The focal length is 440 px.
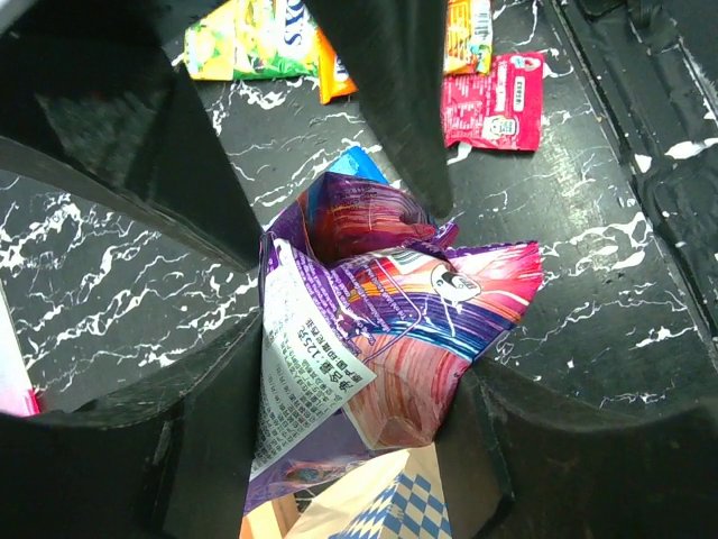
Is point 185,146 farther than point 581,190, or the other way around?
point 581,190

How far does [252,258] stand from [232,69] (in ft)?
1.218

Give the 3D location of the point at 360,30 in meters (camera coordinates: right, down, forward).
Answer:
(0.002, -0.042, 0.075)

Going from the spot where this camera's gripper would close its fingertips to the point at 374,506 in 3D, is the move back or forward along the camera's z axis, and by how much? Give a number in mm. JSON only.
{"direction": "forward", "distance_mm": 130}

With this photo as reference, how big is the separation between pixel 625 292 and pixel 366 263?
0.334 meters

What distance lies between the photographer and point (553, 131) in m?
0.375

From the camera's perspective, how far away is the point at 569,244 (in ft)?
1.219

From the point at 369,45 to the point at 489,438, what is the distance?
0.242ft

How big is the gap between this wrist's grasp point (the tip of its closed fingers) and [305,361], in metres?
0.044

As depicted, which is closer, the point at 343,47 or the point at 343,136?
the point at 343,47

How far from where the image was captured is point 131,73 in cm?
12.5

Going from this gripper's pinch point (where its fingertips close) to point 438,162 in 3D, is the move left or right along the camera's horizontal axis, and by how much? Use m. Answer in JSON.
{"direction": "right", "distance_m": 0.023}

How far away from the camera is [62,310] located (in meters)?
0.540

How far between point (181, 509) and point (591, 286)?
0.374m

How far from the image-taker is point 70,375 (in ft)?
1.758

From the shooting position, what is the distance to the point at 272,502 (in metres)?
0.411

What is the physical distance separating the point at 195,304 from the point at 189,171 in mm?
374

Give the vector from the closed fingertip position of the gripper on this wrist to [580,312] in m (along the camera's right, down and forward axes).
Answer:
(0.196, 0.015, 0.219)

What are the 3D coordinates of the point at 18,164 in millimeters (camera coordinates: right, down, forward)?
(-81, -26, 106)

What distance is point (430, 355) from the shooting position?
0.100m

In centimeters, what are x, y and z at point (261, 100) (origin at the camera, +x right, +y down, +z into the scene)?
(-9.3, -18.0, 45.8)

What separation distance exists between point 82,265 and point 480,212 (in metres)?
0.465

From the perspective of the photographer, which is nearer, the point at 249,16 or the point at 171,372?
the point at 171,372

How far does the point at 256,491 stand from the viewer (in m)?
0.131

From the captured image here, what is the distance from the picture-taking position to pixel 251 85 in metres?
0.462

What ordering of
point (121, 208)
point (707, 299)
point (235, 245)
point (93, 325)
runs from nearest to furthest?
point (121, 208) < point (235, 245) < point (707, 299) < point (93, 325)

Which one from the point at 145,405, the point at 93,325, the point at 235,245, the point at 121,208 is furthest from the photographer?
the point at 93,325
